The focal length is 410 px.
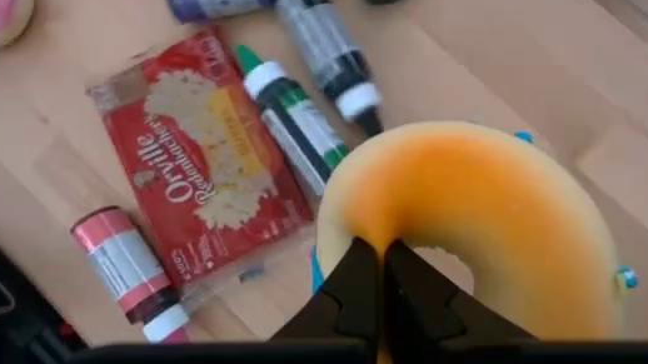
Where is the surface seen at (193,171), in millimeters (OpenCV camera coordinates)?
(-88, -7, 280)

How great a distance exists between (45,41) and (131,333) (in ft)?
0.75

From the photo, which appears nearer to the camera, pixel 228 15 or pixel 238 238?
pixel 238 238

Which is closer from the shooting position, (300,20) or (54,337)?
(300,20)

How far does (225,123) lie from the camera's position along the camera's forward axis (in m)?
0.28

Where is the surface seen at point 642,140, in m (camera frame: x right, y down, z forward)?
(0.211, -0.027, 0.258)

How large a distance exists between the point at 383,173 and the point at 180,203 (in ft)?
0.67

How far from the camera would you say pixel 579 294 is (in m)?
0.10

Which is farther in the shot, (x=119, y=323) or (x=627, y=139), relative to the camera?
(x=119, y=323)

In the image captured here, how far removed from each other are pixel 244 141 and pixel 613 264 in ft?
0.73

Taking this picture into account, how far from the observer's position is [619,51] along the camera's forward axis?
0.26 m

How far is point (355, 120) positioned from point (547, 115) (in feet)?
0.42

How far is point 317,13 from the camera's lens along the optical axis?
0.848ft

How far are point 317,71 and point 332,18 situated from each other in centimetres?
3.4

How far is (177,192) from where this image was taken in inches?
11.00

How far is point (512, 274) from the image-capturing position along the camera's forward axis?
0.11 meters

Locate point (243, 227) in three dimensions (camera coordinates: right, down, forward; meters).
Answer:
(-0.053, 0.030, 0.273)

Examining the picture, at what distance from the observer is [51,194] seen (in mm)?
309

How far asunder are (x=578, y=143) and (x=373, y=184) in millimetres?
221

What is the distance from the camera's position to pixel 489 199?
112 millimetres

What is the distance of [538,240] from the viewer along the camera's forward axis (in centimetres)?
10.8
